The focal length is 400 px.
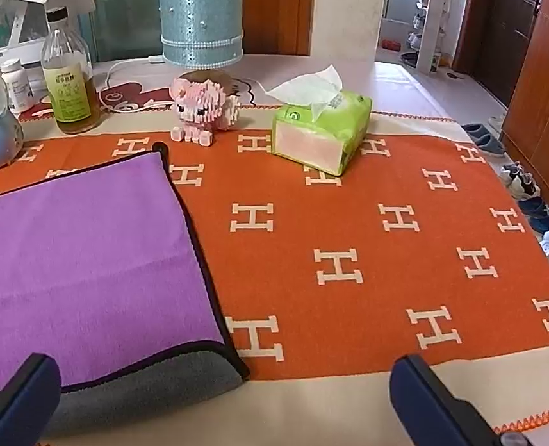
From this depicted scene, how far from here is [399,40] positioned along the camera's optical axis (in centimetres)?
308.9

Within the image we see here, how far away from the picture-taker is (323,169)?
500 millimetres

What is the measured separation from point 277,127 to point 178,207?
0.167 meters

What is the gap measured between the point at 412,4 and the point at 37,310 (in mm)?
3592

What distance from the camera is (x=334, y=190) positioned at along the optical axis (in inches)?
18.87

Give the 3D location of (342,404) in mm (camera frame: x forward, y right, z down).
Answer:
(291, 58, 145)

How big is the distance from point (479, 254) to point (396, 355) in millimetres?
185

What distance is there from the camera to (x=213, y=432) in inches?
10.45

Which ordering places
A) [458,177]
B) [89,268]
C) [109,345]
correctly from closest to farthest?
[109,345], [89,268], [458,177]

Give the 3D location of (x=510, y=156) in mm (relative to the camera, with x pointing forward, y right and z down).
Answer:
(2011, 1414, -403)

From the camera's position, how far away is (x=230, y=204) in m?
0.448

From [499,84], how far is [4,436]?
11.063ft

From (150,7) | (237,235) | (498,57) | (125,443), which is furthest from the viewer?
(498,57)

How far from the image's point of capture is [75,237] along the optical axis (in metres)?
0.386

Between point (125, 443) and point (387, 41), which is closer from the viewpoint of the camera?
point (125, 443)

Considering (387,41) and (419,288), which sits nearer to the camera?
(419,288)

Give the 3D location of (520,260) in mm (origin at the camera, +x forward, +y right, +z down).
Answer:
(421, 311, 42)

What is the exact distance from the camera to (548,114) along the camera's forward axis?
1.647 metres

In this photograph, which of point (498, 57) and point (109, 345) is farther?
point (498, 57)

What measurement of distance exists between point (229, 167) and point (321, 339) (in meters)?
0.259

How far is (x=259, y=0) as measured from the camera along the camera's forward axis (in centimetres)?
73.9

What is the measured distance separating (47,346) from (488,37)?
351.2 cm

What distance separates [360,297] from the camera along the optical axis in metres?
0.369
